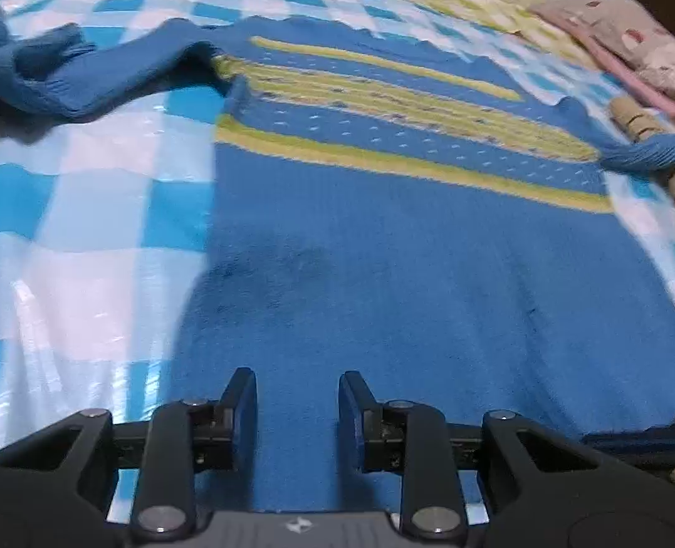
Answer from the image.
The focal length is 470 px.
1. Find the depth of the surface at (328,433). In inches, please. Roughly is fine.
~7 inches
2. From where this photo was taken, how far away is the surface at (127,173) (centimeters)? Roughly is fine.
~24 centimeters
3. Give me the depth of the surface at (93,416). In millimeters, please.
~87 millimeters
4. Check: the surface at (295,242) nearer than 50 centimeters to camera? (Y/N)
Y
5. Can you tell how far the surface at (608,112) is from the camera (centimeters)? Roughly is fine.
~57 centimeters
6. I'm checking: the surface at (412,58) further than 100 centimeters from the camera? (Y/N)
N
